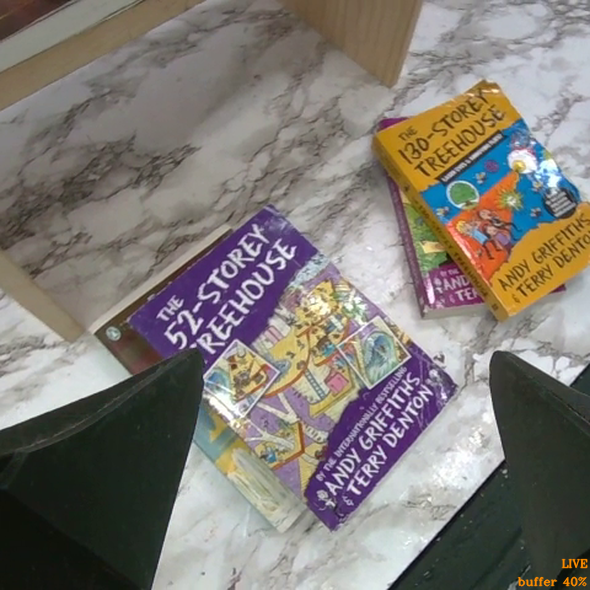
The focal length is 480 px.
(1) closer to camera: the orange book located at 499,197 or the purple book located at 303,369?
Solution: purple book
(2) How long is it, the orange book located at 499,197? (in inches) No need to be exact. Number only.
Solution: 8
